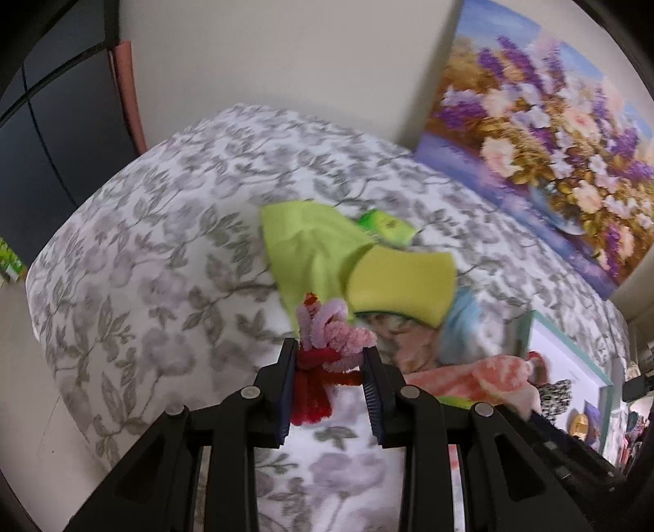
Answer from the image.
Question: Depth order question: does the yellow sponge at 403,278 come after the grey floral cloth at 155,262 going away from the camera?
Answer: Nope.

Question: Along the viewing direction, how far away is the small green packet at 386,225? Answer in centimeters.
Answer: About 28.9 cm.

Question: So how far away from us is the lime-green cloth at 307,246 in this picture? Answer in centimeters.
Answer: I'd say 27.6 cm.

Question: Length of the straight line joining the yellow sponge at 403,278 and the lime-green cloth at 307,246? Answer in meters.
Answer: Around 0.114 m, point to point.

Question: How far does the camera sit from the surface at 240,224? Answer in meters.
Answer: Its depth is about 0.305 m.

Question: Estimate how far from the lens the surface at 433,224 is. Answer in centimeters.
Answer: About 34.0 cm from the camera.

